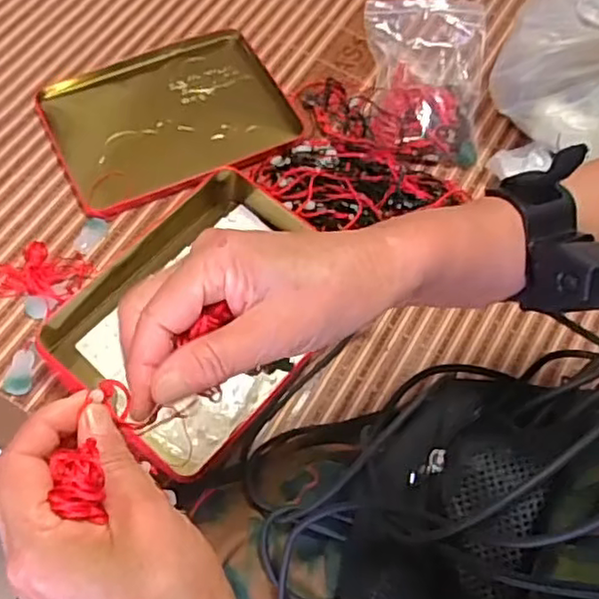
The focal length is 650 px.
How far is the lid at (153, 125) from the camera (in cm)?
69.1
